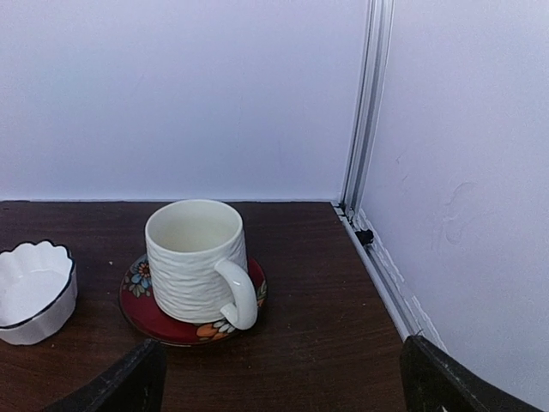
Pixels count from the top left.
State the lateral offset of the small white bowl at (x=39, y=292) with respect to the gripper tips. Give it in inches.
About 10.9 in left, I think.
Checking alignment with the ribbed white mug at (x=202, y=285): does the arm go left or right?
I'd say left.
Along the gripper's pointing direction, would the small white bowl at (x=39, y=292) lie beyond a 7 in advance?
no
What's the along-axis gap between the gripper tips and the ribbed white mug at (x=202, y=285)? Give it in inches.
Approx. 4.9 in.
